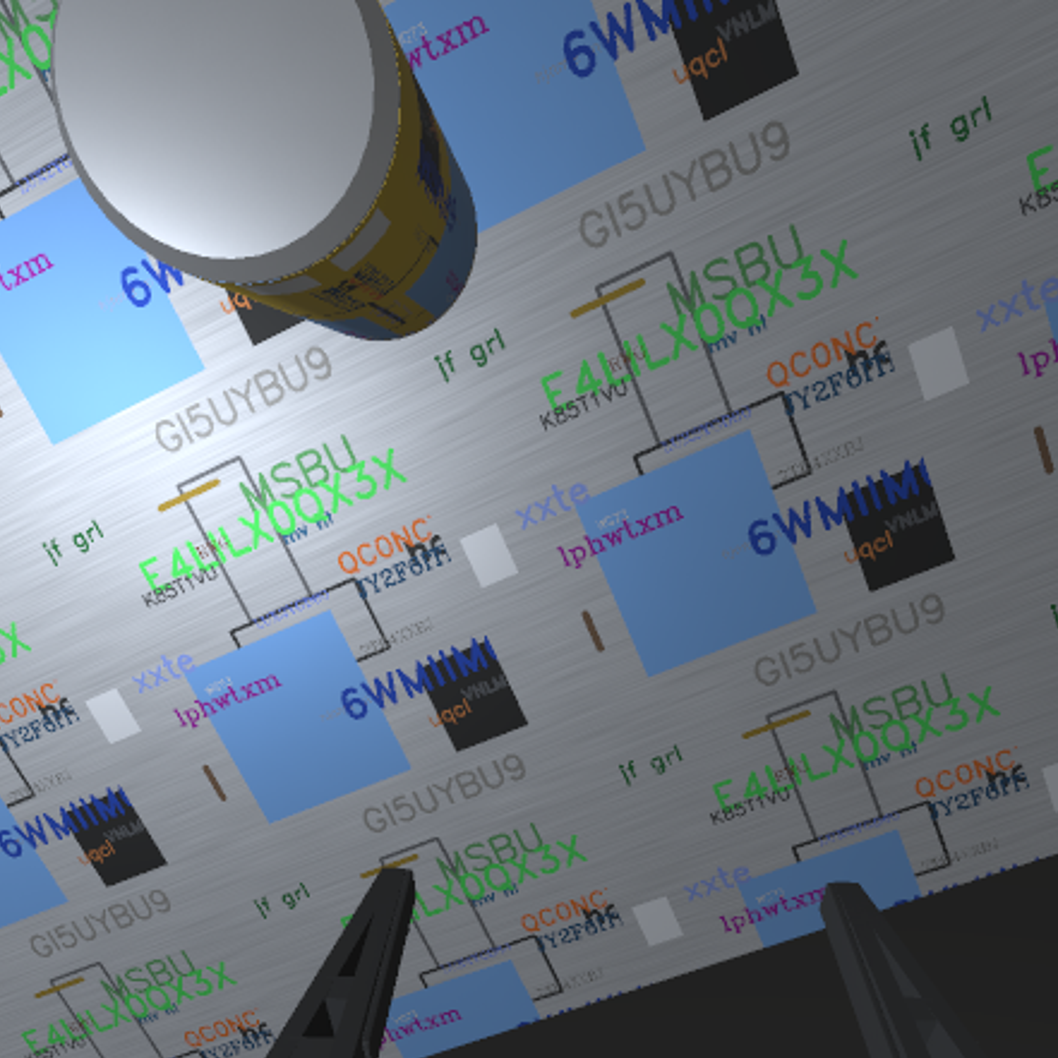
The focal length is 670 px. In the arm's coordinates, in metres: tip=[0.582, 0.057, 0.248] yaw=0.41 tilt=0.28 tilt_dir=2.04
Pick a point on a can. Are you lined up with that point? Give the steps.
Can: at (269, 154)
Where the gripper would land: (600, 641)
Gap right in the picture ≈ -0.073 m
Gap up in the picture ≈ 0.139 m
Picture right, in the arm's axes = (cos(yaw), sin(yaw)) = (cos(0.41), sin(0.41)) = (0.917, 0.399)
Picture up, in the arm's axes = (-sin(yaw), cos(yaw)) = (-0.399, 0.917)
Move = gap right × picture right + gap up × picture up = -0.073 × (0.917, 0.399) + 0.139 × (-0.399, 0.917) = (-0.122, 0.098) m
Target = tip + move = (0.582, 0.057) + (-0.122, 0.098) = (0.460, 0.155) m
Distance to move = √((-0.122)² + 0.098²) = 0.156 m
Lined up (within 0.02 m)? 0.156 ≥ 0.02, so no
